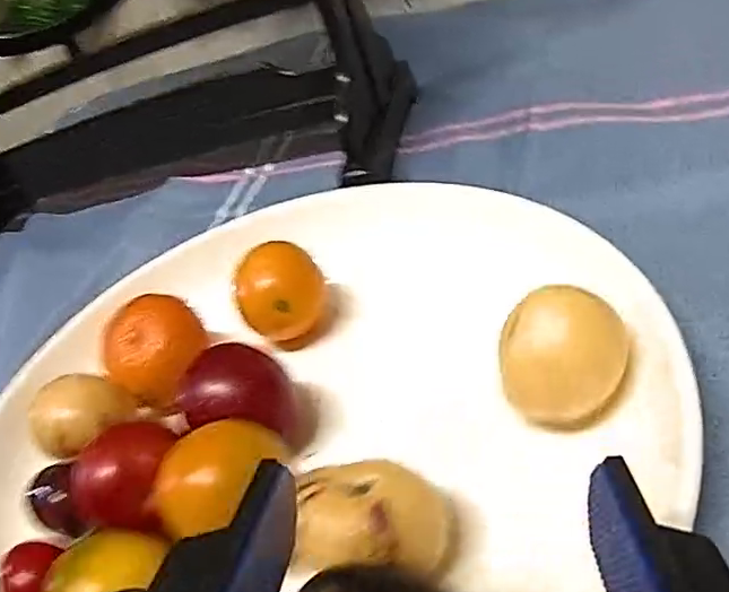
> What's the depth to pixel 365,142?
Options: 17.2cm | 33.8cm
33.8cm
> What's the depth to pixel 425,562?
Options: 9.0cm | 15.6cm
15.6cm
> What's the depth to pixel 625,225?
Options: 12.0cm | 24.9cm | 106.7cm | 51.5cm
24.9cm
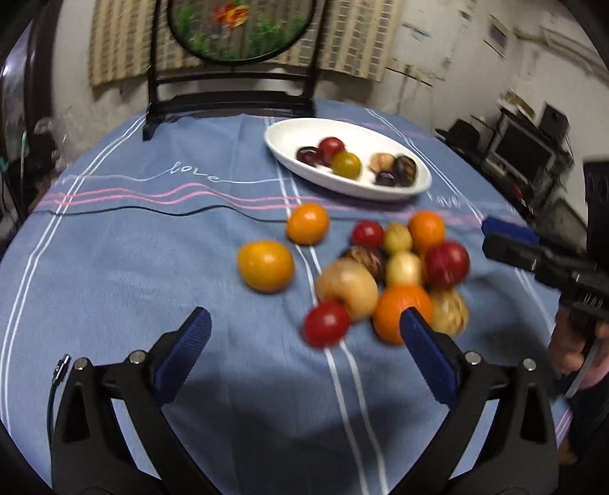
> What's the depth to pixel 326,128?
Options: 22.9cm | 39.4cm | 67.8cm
39.4cm
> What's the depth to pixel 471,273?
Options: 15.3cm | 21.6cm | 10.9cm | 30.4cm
21.6cm
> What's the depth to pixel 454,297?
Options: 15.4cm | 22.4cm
15.4cm
